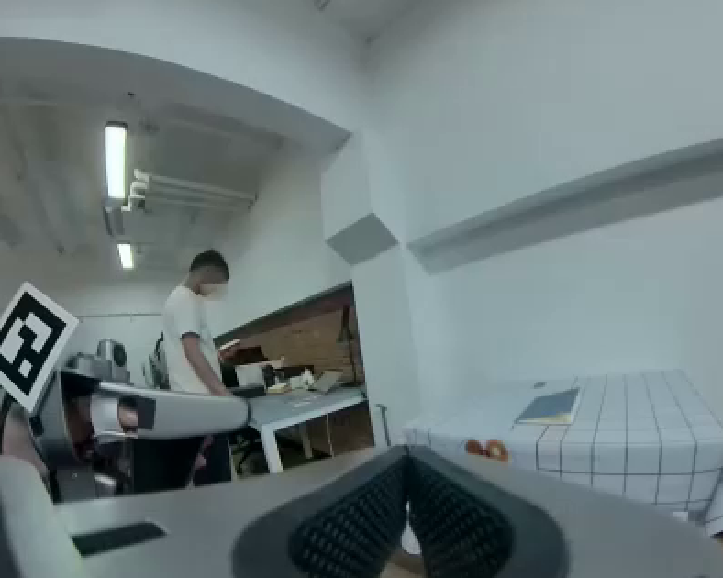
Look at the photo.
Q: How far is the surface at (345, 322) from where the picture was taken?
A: 1749 mm
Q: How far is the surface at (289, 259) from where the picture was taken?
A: 2305 mm
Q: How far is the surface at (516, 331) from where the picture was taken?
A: 1038 mm
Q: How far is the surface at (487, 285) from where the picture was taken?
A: 1143 mm
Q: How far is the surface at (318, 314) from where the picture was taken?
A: 2181 mm
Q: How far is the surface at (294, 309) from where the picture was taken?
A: 2391 mm
